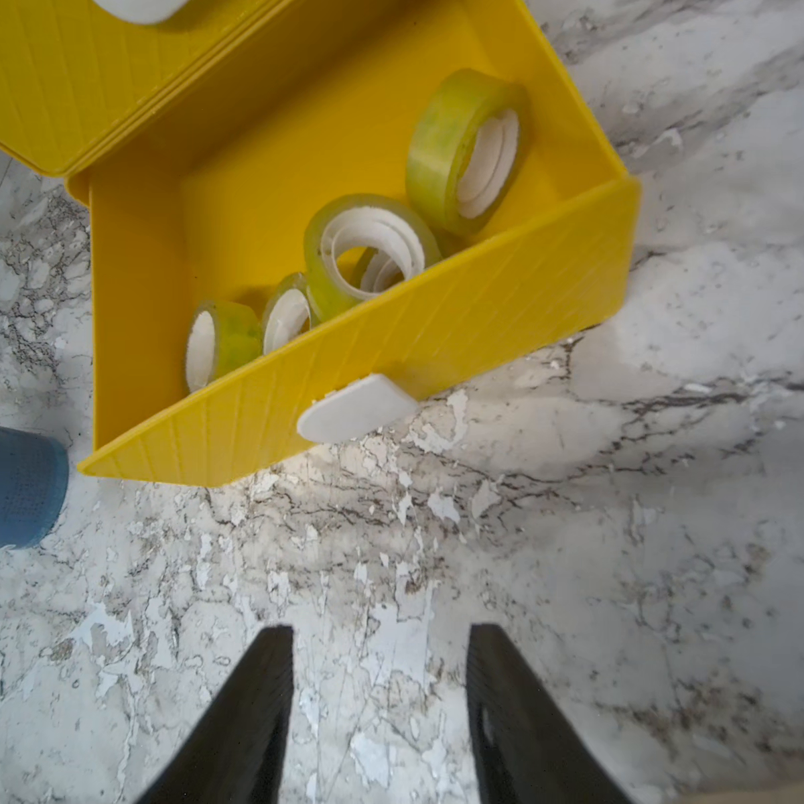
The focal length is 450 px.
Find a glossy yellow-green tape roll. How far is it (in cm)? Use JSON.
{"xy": [468, 138], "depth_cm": 15.4}
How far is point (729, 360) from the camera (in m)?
0.137
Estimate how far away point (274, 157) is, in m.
0.244
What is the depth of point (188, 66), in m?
0.164
